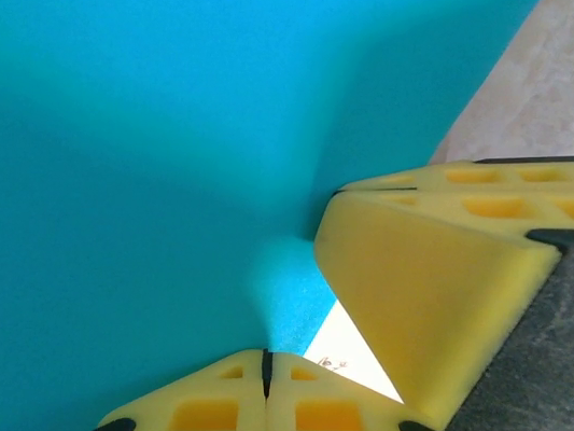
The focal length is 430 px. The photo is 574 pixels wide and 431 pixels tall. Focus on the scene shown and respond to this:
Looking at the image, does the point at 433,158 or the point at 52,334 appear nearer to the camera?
the point at 52,334

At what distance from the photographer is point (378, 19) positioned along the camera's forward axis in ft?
0.260

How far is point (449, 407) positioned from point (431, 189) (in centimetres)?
3.8

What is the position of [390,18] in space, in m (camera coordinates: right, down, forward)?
(0.019, -0.037, 0.081)

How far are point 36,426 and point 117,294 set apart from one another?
1.01 inches

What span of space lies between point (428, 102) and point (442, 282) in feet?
0.161

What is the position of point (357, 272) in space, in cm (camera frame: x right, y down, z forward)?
(1.3, 1.0, 7.8)

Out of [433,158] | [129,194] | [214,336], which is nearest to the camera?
[129,194]

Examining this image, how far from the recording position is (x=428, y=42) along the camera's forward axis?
0.090m

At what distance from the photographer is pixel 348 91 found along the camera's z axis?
0.081 meters

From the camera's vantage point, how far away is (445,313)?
0.206 ft

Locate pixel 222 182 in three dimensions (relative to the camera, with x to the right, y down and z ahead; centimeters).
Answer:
(-1.1, -0.6, 7.1)

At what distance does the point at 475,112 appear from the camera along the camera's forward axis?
0.110 m

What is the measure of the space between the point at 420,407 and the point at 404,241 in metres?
0.026

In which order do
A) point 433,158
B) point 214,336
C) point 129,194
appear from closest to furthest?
point 129,194 < point 214,336 < point 433,158

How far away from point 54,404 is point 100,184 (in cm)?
3.8

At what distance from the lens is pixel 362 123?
86mm

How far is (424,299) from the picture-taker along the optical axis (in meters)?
0.066

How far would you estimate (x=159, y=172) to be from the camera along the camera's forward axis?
64mm

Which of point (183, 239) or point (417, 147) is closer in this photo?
point (183, 239)

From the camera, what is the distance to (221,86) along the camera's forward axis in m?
0.065
